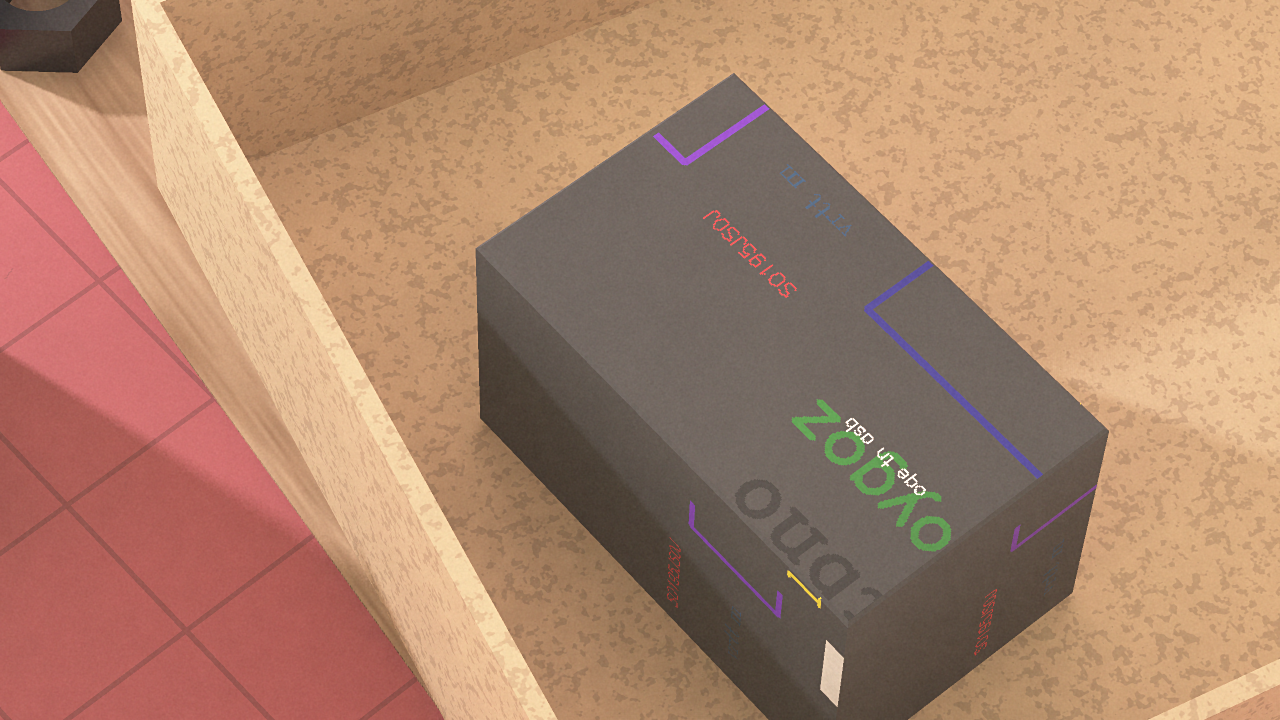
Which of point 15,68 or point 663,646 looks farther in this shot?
point 15,68

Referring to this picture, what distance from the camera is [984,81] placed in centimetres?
97.4

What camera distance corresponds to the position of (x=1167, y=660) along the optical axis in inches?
35.07

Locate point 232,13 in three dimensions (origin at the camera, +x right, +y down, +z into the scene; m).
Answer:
(-0.092, -0.078, 0.908)

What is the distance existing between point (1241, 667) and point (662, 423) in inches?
5.85

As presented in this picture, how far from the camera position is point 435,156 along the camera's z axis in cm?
95.9

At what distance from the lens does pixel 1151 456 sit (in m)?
0.919

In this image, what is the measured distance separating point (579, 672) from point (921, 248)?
0.453 ft

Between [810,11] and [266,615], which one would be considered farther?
[810,11]

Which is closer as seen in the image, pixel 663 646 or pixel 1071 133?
pixel 663 646

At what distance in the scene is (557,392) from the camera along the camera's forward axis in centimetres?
87.0

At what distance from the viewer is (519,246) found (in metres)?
0.860

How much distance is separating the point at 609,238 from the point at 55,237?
0.517 ft

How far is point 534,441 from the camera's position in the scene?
90.0 cm

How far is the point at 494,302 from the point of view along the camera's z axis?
0.870 m

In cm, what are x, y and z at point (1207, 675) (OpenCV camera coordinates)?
(12.5, 6.9, 88.9)

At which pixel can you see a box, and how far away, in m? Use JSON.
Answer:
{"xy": [783, 416], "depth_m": 0.839}

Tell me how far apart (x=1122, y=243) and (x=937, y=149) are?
0.050 meters
